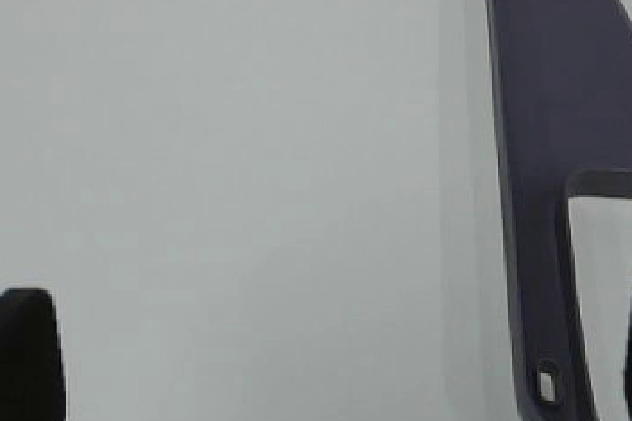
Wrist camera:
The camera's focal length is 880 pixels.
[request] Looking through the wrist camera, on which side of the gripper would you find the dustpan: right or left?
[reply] right
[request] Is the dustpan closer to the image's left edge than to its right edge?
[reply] no
